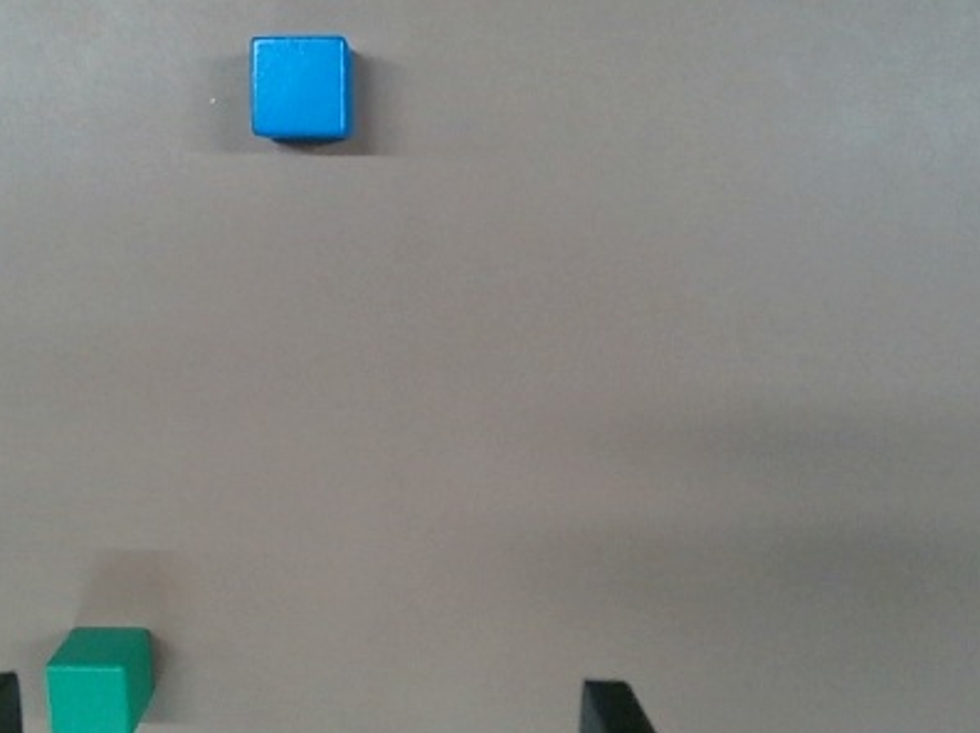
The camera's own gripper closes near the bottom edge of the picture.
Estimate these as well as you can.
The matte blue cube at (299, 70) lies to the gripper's left.
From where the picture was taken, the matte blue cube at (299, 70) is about 49 cm away.
